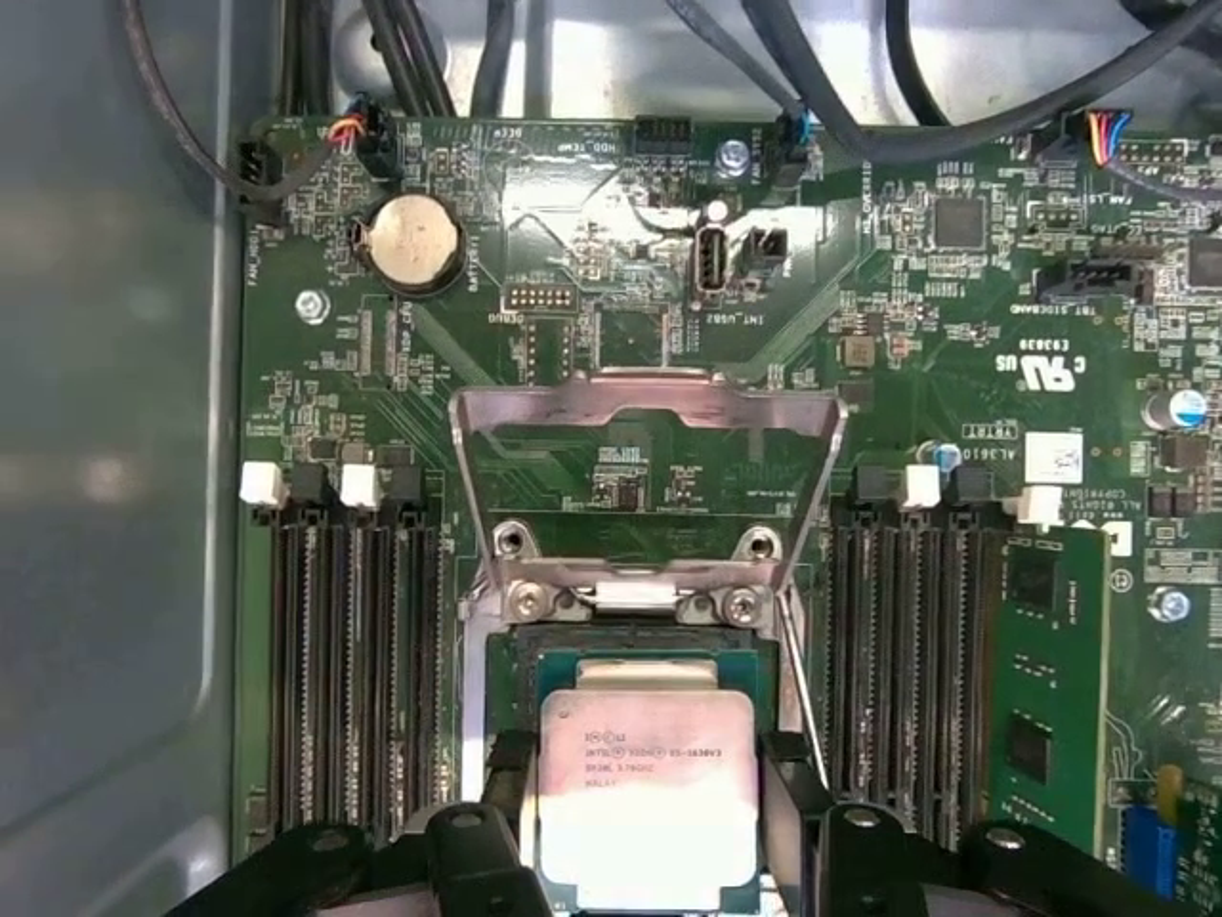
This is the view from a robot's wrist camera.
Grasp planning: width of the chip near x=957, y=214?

0.011 m

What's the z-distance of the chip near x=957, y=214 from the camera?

0.170 m

